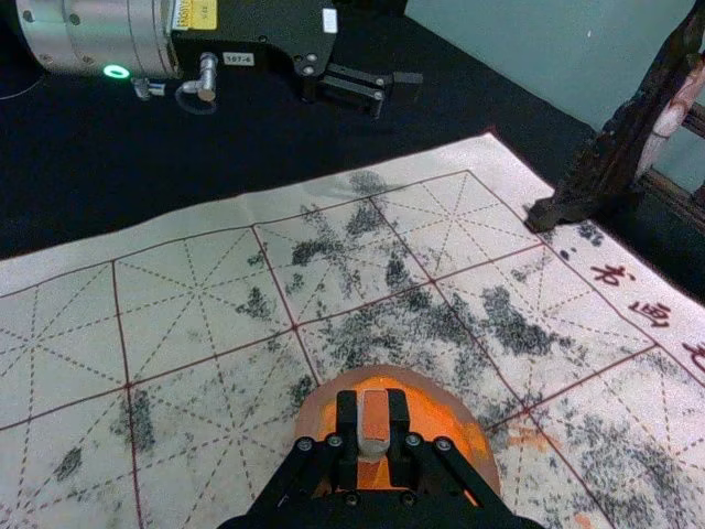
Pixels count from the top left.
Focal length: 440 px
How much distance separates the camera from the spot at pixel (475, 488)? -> 11.7cm
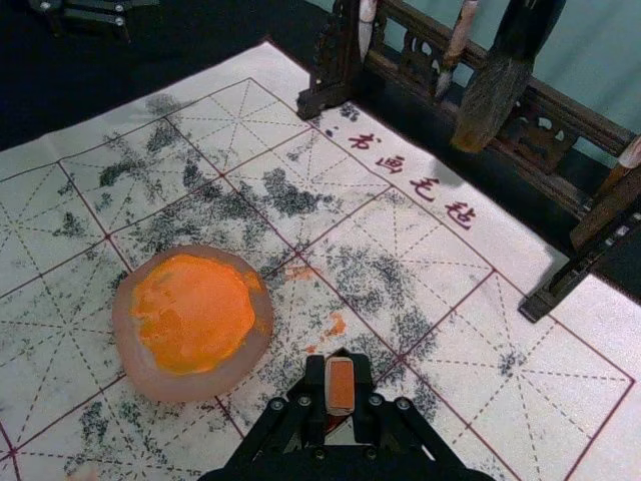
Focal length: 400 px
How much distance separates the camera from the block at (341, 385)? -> 14.2cm
